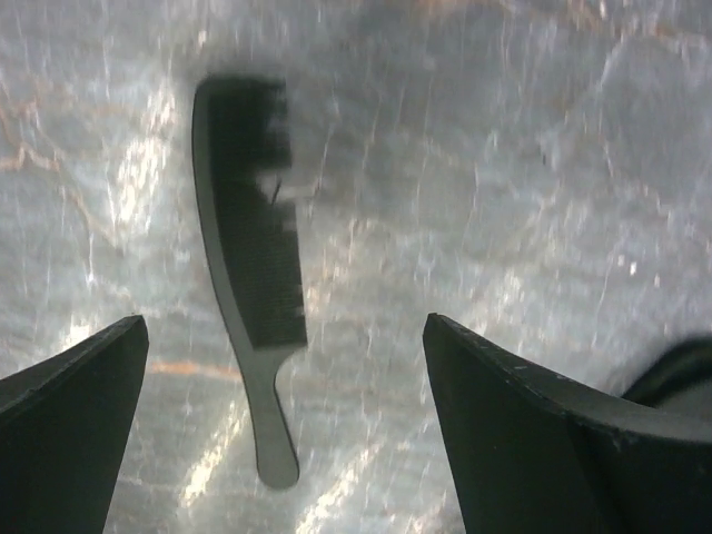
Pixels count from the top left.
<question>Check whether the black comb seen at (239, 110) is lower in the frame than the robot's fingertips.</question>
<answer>No.</answer>
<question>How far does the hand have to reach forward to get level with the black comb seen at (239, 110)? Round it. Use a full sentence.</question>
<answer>Only counting the approach direction, the black comb seen at (239, 110) is forward of the fingertip plane by 6 cm.</answer>
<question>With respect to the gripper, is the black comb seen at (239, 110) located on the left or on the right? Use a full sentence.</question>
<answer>Relative to the end effector, the black comb seen at (239, 110) falls on the left.</answer>
